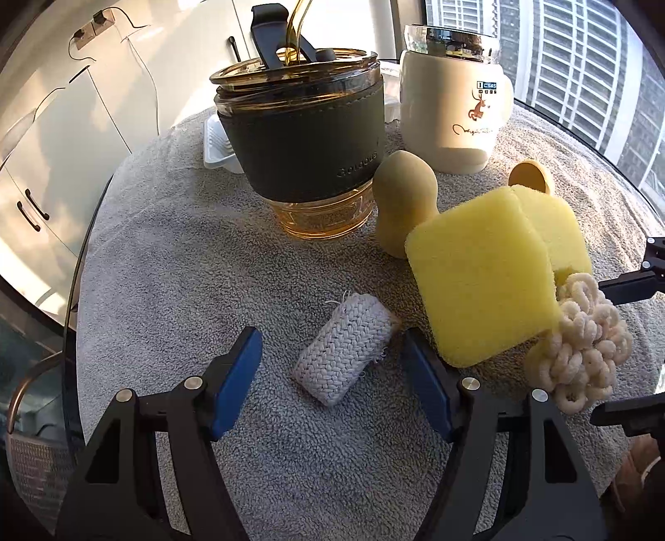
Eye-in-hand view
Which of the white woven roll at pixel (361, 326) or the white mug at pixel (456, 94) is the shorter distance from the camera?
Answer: The white woven roll
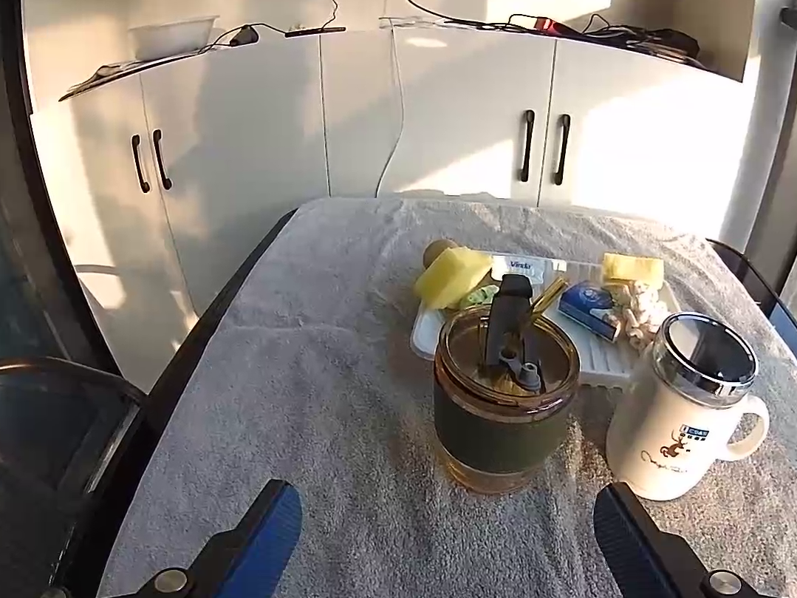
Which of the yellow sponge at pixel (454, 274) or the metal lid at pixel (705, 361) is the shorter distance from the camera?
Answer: The metal lid
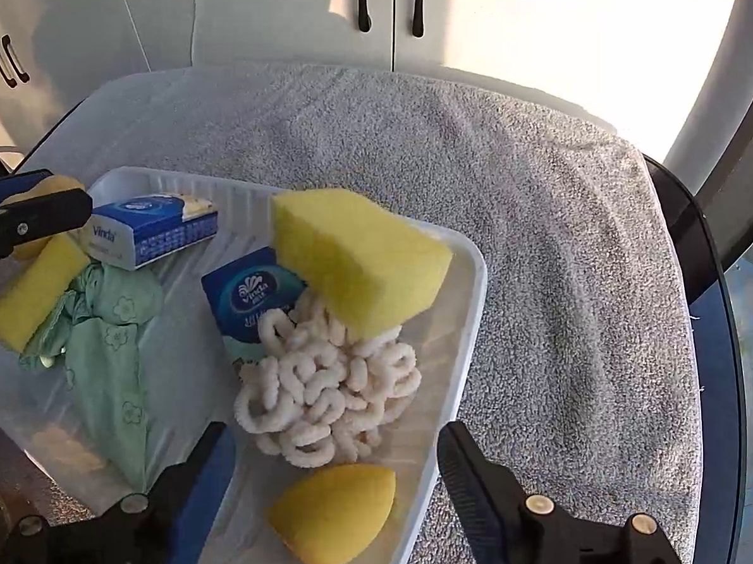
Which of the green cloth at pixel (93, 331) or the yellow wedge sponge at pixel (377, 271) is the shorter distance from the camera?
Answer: The yellow wedge sponge
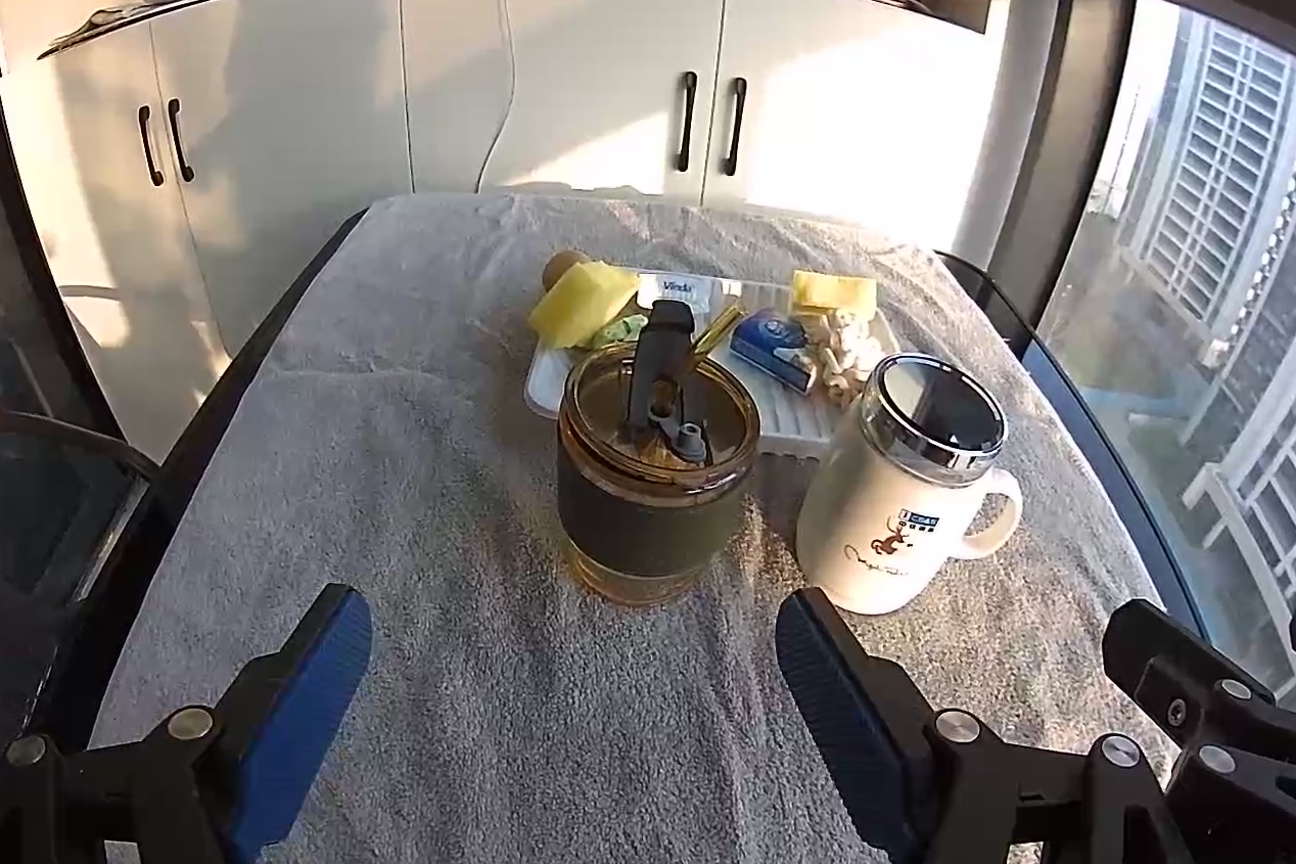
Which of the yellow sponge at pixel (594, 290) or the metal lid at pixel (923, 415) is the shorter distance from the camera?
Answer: The metal lid
